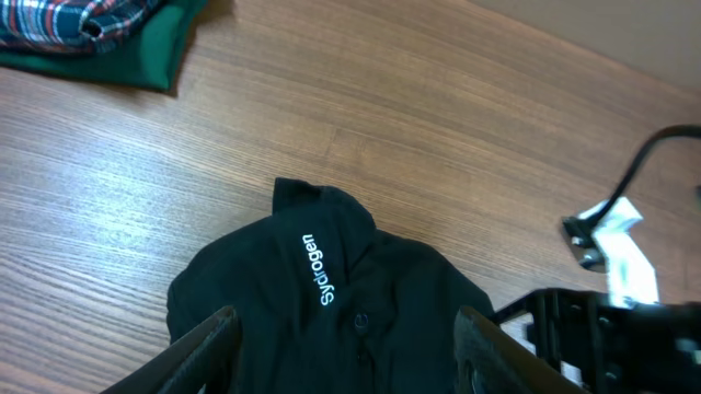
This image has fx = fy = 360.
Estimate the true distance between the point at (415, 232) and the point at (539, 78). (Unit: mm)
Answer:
314
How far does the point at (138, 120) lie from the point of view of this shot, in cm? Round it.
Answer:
36
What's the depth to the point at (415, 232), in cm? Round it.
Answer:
39
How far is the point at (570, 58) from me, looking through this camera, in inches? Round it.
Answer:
21
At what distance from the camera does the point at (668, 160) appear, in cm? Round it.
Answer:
51
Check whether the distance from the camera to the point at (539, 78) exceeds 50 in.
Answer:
Nope.
